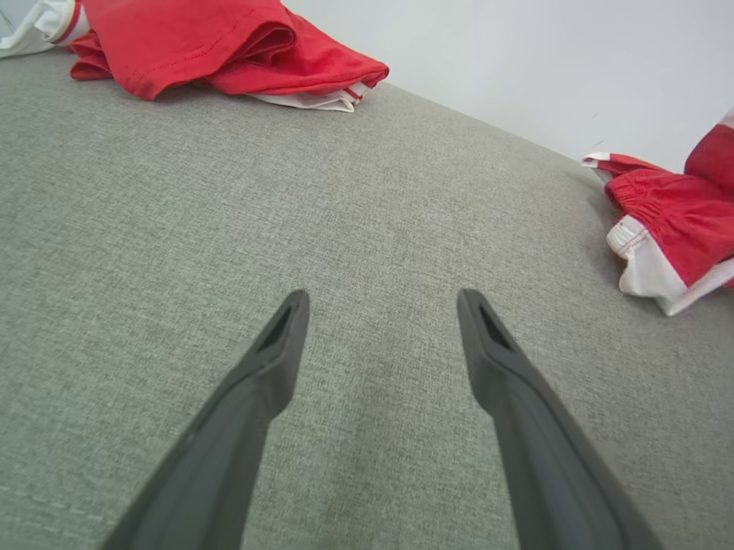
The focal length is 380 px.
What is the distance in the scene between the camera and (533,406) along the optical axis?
67 mm

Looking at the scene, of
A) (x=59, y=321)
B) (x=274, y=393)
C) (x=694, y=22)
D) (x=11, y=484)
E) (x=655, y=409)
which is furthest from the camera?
(x=694, y=22)

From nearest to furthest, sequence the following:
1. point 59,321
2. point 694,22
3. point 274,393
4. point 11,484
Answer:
point 274,393, point 11,484, point 59,321, point 694,22

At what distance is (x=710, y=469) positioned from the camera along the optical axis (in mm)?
167

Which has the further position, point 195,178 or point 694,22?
point 694,22

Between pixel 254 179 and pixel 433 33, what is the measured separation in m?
0.460

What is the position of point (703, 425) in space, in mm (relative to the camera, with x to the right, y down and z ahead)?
(173, 78, 182)

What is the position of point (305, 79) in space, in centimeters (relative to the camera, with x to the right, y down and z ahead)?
(-4.2, -13.2, 24.8)

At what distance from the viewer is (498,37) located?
50.7 centimetres

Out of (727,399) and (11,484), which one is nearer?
(11,484)

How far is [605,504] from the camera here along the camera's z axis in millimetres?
53

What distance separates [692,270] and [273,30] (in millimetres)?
294

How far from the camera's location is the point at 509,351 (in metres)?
0.079

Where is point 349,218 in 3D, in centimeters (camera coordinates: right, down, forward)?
(-1.0, -3.1, 20.3)

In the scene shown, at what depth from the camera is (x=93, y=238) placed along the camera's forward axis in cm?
15.7

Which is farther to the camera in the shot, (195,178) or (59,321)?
(195,178)

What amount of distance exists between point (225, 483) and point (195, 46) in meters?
0.253

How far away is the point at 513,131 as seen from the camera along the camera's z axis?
23.01 inches

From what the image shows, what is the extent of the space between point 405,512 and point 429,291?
9.5 cm

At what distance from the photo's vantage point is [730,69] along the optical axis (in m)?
0.475

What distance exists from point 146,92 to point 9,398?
0.593 ft

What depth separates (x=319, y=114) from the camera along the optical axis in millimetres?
271

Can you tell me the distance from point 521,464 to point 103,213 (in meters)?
0.187
